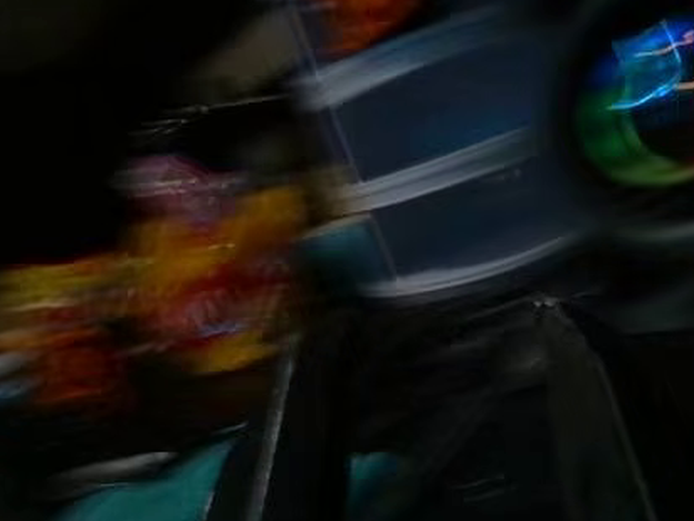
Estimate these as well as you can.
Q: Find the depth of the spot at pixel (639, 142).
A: 0.352 m.
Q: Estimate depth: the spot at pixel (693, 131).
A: 0.333 m.
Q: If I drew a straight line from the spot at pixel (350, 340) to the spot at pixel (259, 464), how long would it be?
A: 0.026 m.
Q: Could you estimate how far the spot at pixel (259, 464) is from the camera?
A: 0.073 m.
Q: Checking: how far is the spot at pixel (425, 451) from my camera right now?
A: 0.329 m.
